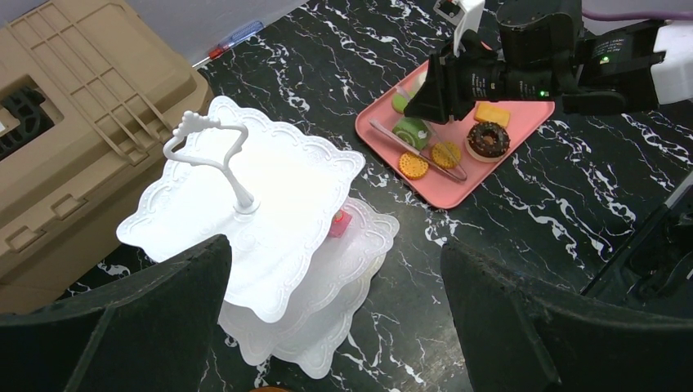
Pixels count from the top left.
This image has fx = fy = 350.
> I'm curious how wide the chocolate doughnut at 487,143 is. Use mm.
66 mm
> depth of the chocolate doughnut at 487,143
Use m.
0.566 m
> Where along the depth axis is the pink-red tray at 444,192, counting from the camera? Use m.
0.559 m
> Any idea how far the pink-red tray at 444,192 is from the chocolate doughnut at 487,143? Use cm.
10.8 cm
